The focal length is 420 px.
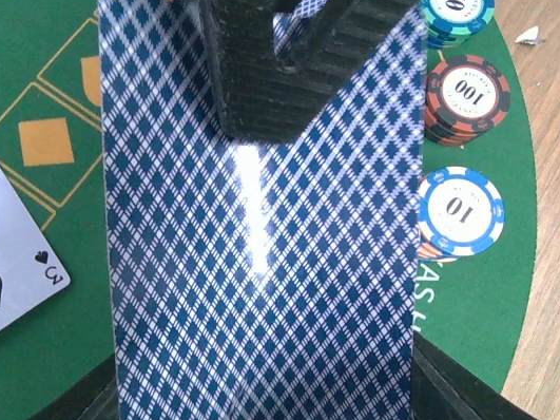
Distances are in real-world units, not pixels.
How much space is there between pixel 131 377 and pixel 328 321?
37 mm

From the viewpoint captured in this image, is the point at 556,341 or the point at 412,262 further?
the point at 556,341

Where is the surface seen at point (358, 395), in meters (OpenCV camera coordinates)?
(0.015, 0.036, 0.081)

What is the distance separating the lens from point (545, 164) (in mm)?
211

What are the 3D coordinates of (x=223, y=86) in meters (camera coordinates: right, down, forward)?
(-0.009, -0.019, 0.064)

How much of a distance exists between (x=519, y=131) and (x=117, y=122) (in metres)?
0.21

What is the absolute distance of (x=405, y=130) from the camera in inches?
3.00

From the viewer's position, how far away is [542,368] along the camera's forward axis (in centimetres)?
19.1

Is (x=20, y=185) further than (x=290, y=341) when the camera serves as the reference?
Yes

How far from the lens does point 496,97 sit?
19.6 centimetres

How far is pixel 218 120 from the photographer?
71 millimetres

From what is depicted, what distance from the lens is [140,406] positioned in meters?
0.07

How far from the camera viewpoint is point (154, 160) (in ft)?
0.23

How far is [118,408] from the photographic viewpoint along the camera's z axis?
6.9 cm

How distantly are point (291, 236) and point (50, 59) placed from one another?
0.20 metres

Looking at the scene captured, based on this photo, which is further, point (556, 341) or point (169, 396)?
point (556, 341)

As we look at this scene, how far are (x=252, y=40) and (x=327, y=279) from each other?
0.04 meters

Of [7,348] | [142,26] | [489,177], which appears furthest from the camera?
[489,177]

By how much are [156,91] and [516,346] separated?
7.72 inches

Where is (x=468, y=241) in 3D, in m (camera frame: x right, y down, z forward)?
(0.081, 0.013, 0.178)

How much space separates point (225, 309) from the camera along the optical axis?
7.6 cm

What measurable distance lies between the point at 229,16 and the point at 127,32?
0.02 m

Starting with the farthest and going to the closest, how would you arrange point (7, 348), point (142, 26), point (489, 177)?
point (489, 177)
point (7, 348)
point (142, 26)
